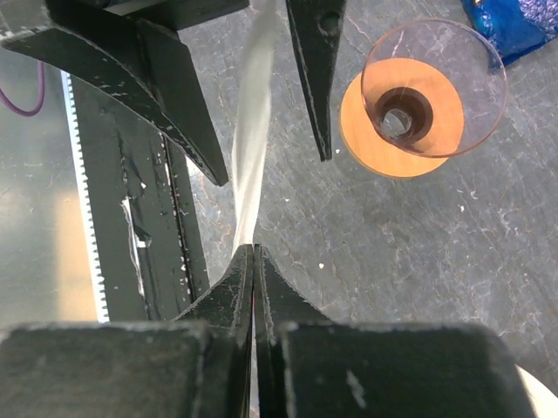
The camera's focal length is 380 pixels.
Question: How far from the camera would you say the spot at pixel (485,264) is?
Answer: 51.0 cm or so.

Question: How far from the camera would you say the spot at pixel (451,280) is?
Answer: 50.7 cm or so.

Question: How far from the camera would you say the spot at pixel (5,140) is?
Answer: 50.8 cm or so.

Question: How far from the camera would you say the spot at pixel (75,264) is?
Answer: 49.5 cm or so.

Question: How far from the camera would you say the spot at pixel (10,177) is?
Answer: 50.3 cm or so.

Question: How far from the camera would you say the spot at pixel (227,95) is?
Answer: 52.3 cm or so.

